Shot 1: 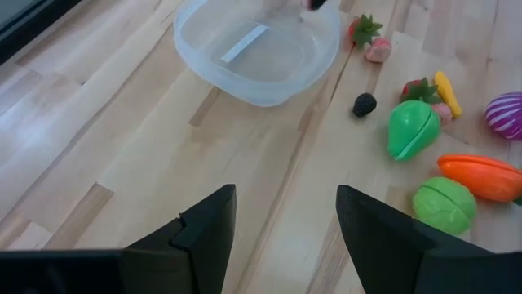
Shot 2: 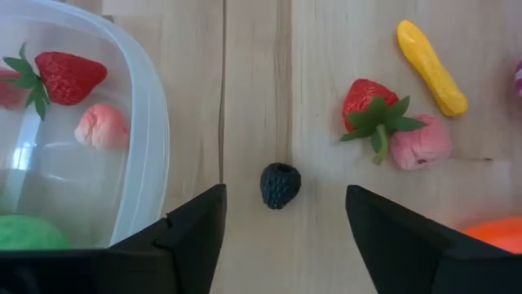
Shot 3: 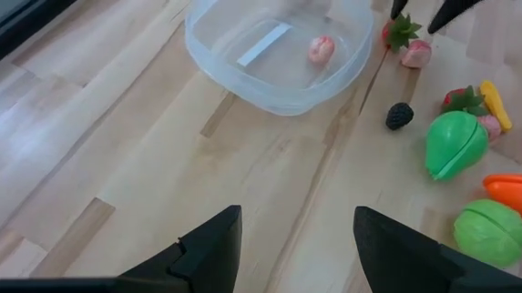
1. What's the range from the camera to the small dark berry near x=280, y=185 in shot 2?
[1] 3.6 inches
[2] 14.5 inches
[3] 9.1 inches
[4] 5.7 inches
4
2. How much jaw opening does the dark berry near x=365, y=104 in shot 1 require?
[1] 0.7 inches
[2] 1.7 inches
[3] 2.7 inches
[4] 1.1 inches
4
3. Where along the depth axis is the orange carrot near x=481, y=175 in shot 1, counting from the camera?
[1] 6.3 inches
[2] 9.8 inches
2
